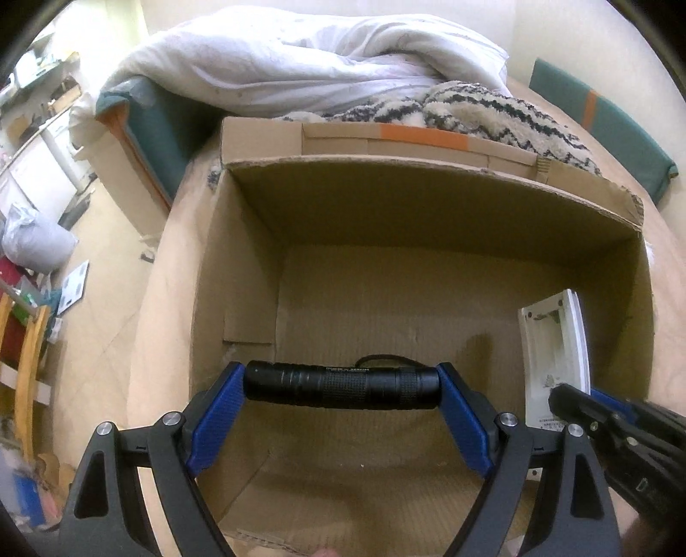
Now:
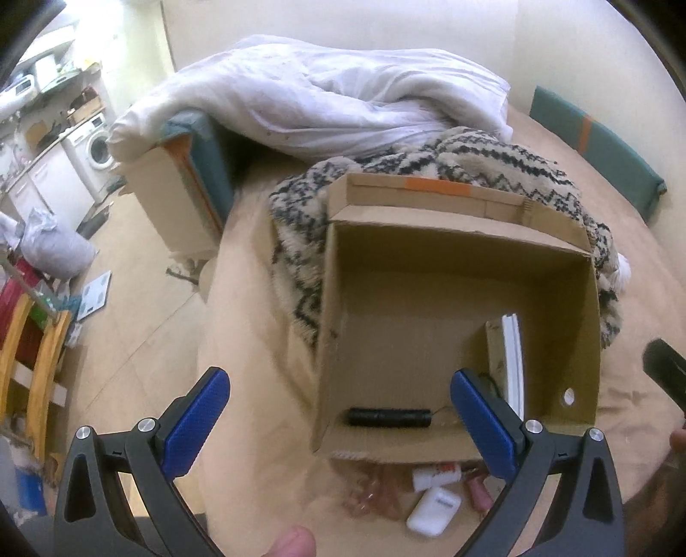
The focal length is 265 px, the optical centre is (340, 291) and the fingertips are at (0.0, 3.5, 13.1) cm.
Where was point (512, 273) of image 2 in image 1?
[533, 250]
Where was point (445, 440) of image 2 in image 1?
[436, 503]
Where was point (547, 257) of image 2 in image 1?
[580, 226]
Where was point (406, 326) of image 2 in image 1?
[374, 327]
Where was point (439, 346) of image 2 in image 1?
[425, 357]
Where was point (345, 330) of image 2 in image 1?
[284, 336]
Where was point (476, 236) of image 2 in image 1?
[477, 177]
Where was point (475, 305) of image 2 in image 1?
[480, 296]
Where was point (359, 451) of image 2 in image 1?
[281, 532]
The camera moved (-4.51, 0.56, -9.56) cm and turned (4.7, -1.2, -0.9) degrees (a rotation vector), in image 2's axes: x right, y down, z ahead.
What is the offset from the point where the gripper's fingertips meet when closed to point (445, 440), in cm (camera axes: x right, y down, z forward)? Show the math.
Match in image 1: (436, 503)
Lens distortion: too large to triangulate
Estimated depth ≈ 20.6 cm
Right of the camera ≈ 9.8 cm
Down from the camera ≈ 13.9 cm
From the fingertips = (right, down, depth) - fingertips = (9.8, 13.9, 20.6) - (0.0, 3.5, 13.1) = (9.8, 10.4, 7.5) cm
Would the fingertips close on that exact spot? no
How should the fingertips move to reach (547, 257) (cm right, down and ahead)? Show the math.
Match in image 1: (580, 226)
Lens distortion: too large to triangulate
Estimated depth ≈ 21.2 cm
Right of the camera ≈ 21.6 cm
Down from the camera ≈ -3.6 cm
From the fingertips = (right, down, depth) - fingertips = (21.6, -3.6, 21.2) - (0.0, 3.5, 13.1) = (21.6, -7.1, 8.1) cm
Would the fingertips close on that exact spot? no
